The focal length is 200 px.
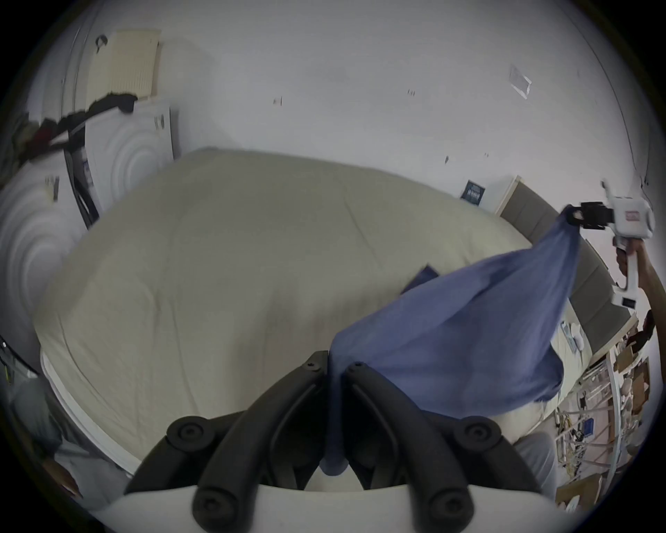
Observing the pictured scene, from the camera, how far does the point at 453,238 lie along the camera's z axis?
62.9cm

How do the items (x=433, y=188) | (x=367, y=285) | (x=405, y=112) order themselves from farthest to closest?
1. (x=433, y=188)
2. (x=405, y=112)
3. (x=367, y=285)

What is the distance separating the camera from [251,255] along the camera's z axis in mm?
388

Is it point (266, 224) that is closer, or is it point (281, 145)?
point (266, 224)

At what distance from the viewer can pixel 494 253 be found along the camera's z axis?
2.067ft

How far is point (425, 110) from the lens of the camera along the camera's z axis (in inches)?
28.83

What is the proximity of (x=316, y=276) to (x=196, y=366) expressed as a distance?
0.866ft

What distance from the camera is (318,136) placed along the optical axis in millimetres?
865

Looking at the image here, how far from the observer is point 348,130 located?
84.3 centimetres

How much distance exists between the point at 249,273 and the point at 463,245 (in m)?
0.68

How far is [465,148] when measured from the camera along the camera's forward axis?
2.760 feet

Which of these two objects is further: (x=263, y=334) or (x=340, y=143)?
(x=340, y=143)

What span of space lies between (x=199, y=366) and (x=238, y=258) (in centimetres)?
22.6

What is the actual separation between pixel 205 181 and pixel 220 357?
0.69m

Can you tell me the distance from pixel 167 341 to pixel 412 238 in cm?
63.3

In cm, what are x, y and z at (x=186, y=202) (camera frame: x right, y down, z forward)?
(-46.6, -20.5, 49.2)

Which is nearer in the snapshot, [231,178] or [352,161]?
[231,178]

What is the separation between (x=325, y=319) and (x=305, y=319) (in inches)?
1.32

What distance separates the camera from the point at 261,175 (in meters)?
0.71

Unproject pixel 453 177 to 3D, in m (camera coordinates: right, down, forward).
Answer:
(0.733, -0.544, 0.975)

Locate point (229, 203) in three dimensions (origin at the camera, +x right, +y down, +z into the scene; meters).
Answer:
(-0.314, -0.194, 0.522)

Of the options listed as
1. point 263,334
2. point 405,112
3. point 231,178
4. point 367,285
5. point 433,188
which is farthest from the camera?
point 433,188

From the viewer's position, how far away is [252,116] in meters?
0.77
